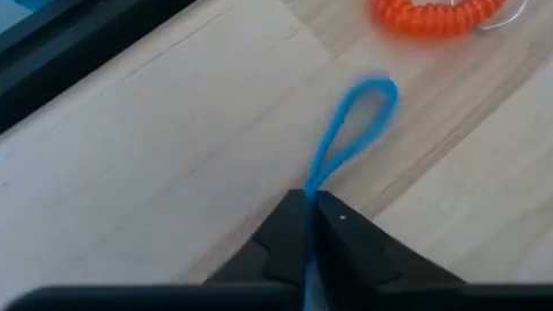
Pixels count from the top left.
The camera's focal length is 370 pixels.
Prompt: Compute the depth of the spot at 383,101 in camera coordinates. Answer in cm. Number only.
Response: 11.0

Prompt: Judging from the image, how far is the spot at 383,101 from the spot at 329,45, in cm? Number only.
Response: 2.4

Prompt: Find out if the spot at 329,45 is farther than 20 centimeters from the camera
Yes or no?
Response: no

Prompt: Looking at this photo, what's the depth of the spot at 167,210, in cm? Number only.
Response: 10.4

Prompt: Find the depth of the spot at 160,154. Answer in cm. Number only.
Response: 10.7

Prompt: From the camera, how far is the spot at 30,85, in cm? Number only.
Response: 11.1

